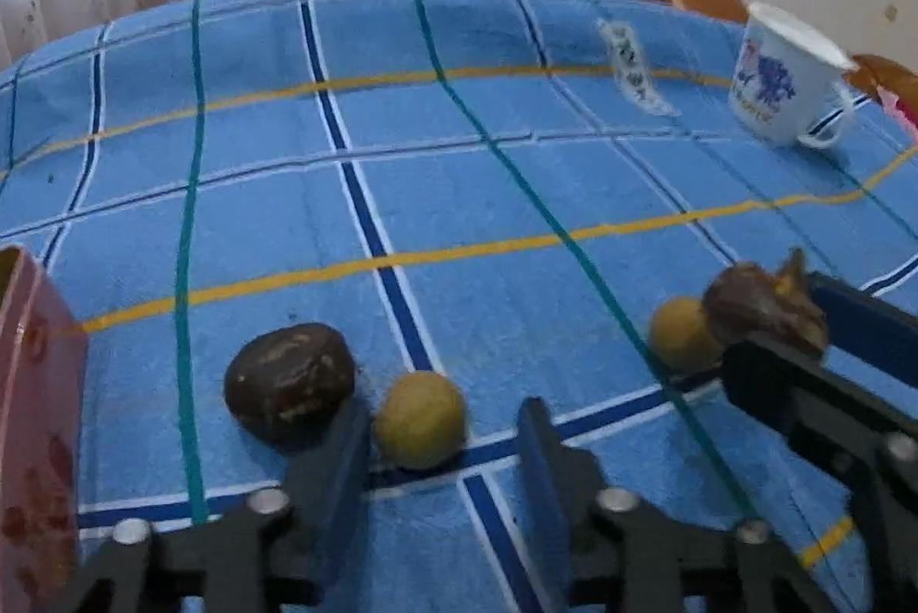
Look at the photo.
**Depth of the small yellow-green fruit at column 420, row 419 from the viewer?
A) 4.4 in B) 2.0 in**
A

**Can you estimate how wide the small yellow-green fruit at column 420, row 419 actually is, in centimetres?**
2.4 cm

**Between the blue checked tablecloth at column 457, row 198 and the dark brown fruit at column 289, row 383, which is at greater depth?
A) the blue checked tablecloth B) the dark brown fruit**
A

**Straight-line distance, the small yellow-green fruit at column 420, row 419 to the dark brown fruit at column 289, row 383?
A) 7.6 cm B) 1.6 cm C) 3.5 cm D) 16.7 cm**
C

